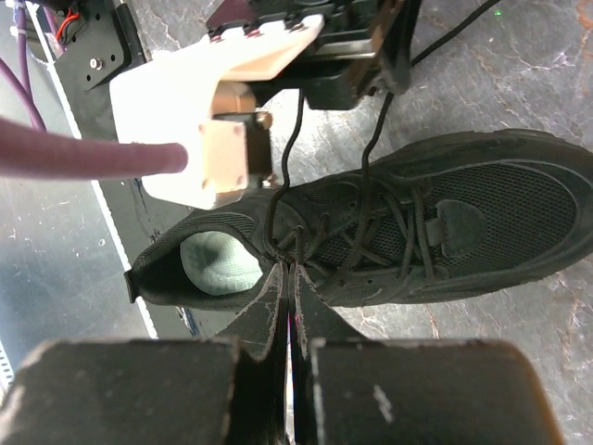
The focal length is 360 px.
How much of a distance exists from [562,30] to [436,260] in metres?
0.150

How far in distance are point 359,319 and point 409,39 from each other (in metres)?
0.200

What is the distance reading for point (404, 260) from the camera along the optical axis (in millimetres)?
180

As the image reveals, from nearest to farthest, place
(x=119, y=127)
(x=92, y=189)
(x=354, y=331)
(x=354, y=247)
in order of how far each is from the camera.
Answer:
1. (x=354, y=331)
2. (x=119, y=127)
3. (x=354, y=247)
4. (x=92, y=189)

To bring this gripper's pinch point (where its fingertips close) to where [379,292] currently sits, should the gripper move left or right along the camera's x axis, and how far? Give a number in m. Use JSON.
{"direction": "right", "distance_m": 0.049}

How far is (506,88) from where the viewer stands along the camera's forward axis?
0.713 feet

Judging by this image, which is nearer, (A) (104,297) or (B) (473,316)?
(B) (473,316)

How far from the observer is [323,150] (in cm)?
27.5

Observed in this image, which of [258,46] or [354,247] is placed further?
[354,247]

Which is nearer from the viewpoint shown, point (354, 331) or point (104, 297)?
point (354, 331)

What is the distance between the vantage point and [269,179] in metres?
0.127

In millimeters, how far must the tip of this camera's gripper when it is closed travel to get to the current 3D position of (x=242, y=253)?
122

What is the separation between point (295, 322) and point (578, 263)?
8.50 inches

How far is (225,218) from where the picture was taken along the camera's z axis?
8.48 inches

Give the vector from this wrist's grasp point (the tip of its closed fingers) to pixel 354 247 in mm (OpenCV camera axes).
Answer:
(31, -9, 29)

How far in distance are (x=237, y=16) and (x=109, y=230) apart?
0.319m

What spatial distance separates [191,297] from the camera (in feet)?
0.768

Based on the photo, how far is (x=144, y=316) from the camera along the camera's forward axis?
1.303 ft

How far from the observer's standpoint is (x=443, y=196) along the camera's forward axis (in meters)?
0.176

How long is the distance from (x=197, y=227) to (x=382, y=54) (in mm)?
142

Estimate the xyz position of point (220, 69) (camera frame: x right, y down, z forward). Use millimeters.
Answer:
(-22, -45, 105)

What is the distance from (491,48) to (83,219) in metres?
0.420

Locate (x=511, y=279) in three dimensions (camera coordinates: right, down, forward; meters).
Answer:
(0.113, 0.029, 0.188)

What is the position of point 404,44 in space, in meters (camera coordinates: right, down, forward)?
(0.060, -0.097, 0.195)

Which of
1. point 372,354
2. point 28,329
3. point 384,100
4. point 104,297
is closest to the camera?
point 372,354

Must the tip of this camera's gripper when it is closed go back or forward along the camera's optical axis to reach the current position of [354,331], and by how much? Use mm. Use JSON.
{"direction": "back", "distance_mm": 68}

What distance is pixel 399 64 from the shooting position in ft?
0.648
